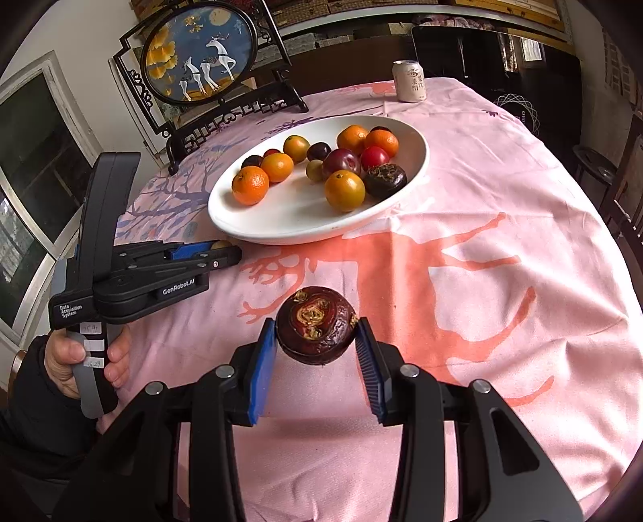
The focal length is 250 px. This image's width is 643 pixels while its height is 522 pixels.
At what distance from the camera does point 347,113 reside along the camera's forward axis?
1.342ft

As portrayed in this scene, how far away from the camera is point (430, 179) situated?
221 millimetres

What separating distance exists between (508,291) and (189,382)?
244mm

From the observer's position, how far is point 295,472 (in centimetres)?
9.9

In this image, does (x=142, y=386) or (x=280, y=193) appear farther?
(x=280, y=193)

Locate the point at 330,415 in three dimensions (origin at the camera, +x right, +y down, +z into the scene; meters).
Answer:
(0.007, 0.088, 0.122)

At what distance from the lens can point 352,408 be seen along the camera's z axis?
0.12 meters

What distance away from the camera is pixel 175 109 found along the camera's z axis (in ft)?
4.13

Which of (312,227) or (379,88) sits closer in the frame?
(312,227)

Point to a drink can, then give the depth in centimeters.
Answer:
[409,80], 36.0 centimeters

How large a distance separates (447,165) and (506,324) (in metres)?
0.18

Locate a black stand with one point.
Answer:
(201, 52)

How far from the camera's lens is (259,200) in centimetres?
26.4

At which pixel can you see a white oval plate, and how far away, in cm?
(289, 217), 24.0 cm

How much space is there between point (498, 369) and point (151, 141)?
5.774 ft

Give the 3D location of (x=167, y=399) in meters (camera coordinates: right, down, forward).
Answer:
(-0.049, 0.045, 0.061)

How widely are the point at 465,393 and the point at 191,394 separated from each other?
9.5cm

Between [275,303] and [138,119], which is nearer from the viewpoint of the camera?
[275,303]

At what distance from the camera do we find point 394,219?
20.1 centimetres

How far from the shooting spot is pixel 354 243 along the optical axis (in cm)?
20.4

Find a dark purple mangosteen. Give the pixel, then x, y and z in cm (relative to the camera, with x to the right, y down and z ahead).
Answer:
[316,323], at (-0.1, 2.8, 11.1)
